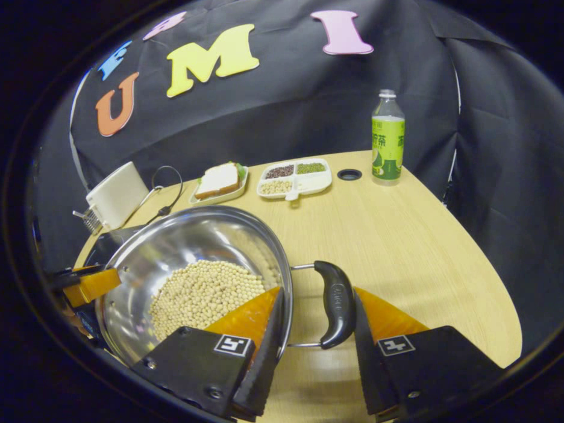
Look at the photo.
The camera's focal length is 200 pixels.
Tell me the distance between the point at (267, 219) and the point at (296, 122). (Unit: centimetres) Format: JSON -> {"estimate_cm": 43.7}
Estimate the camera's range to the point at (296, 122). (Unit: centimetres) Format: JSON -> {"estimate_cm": 59.2}
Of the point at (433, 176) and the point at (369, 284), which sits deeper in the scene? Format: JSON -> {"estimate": "point at (433, 176)"}
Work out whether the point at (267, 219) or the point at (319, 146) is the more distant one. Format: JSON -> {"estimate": "point at (319, 146)"}
